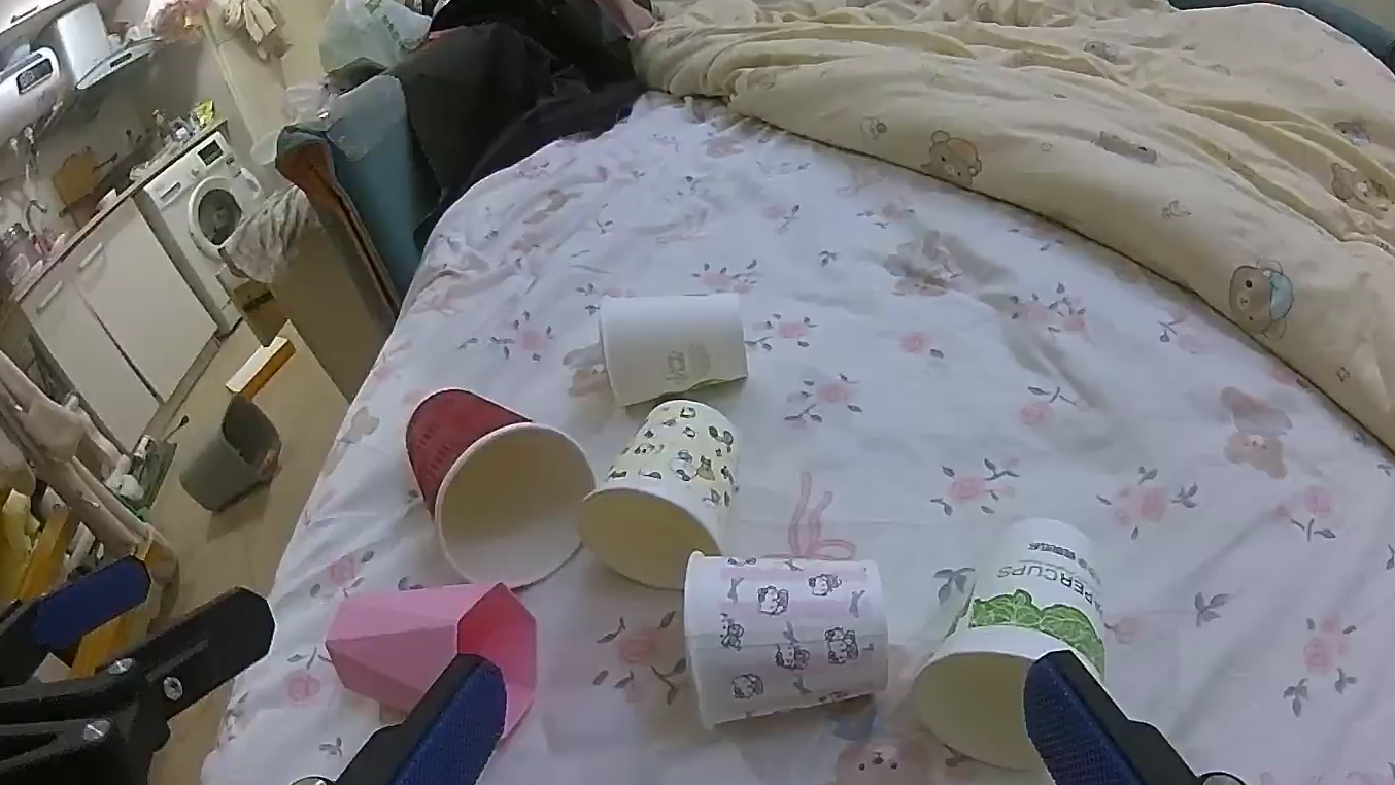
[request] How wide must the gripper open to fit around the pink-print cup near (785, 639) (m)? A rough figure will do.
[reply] 0.07
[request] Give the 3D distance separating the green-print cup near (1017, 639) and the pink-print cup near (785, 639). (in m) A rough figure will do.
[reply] 0.08
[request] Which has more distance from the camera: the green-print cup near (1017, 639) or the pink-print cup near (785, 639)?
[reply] pink-print cup
